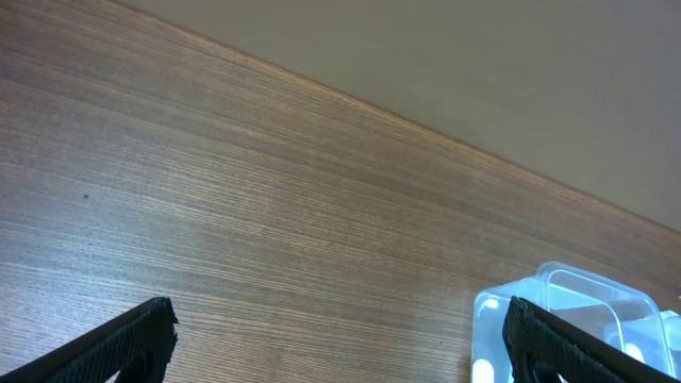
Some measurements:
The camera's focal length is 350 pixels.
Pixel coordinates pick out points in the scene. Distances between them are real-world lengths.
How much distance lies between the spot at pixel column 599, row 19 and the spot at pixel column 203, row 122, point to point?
That's roughly 350 millimeters.
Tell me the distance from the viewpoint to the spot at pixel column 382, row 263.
Somewhere near 347 millimeters.
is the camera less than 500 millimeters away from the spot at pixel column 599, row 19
Yes.
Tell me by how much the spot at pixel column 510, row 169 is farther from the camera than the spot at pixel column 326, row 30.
Approximately 128 millimeters.
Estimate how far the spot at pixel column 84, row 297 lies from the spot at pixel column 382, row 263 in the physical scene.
Roughly 252 millimeters.
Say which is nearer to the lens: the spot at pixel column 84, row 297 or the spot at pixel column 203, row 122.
The spot at pixel column 84, row 297 is nearer the lens.
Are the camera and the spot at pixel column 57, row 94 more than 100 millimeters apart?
Yes.
